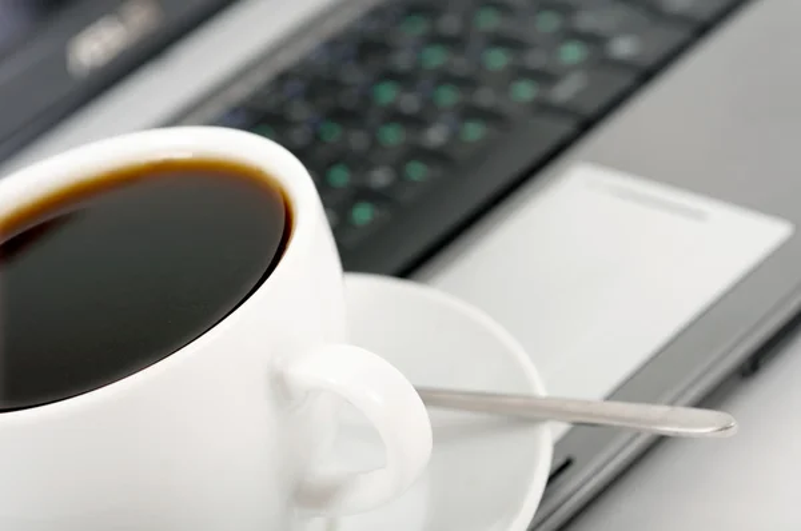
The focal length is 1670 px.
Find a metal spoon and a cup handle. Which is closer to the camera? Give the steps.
Metal spoon: at (588, 411), depth ≈ 34.8 cm
Cup handle: at (379, 412), depth ≈ 31.6 cm
Comparison: 31.6 < 34.8
Closer: cup handle
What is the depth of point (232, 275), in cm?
33.9
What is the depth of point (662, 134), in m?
0.451
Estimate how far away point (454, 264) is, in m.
0.424
